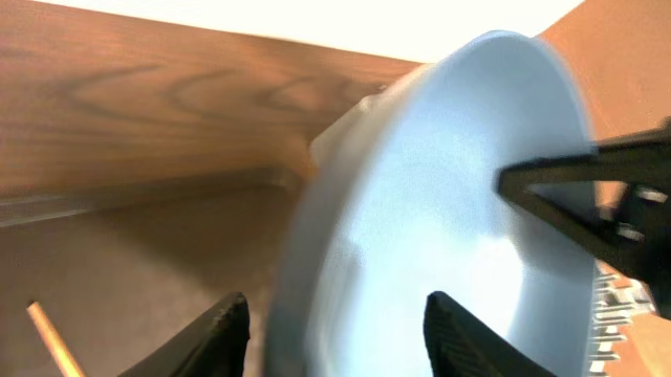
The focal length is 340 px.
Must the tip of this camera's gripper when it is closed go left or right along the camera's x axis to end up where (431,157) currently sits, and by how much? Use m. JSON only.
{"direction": "right", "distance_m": 0.045}

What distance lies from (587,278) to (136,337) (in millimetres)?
304

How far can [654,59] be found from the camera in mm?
640

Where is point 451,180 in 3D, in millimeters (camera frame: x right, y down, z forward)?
(59, -5, 178)

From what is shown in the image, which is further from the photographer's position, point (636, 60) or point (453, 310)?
point (636, 60)

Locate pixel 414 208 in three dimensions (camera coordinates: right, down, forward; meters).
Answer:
(0.037, 0.009, 0.165)

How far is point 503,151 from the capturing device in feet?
0.604

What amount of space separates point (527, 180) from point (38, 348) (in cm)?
32.2

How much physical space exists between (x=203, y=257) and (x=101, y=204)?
0.092 m

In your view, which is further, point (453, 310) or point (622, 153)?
point (622, 153)

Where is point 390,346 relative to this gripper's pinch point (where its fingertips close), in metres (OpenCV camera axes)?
(0.025, 0.038, 0.061)

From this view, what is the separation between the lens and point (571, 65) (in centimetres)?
74.2

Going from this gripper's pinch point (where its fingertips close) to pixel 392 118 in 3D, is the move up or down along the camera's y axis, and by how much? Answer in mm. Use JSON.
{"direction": "up", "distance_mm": 52}

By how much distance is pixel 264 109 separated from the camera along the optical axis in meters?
0.418

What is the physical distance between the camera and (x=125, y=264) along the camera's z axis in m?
0.268

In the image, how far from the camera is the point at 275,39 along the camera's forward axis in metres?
0.485

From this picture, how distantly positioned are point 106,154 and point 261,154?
0.486 feet

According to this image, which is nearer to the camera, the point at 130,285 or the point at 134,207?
the point at 130,285

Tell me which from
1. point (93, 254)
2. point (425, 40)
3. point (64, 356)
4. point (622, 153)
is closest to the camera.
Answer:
point (622, 153)

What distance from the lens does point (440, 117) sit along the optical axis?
0.152m

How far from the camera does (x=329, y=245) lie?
3.20 inches

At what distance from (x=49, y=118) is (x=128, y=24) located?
14.3 centimetres

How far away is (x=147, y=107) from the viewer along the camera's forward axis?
33.4cm

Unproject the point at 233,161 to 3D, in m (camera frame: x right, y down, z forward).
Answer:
(-0.112, -0.029, 0.362)

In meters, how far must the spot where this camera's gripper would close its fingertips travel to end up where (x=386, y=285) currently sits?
0.066

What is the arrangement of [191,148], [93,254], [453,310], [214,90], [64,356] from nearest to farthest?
[453,310], [64,356], [93,254], [191,148], [214,90]

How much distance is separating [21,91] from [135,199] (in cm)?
12.5
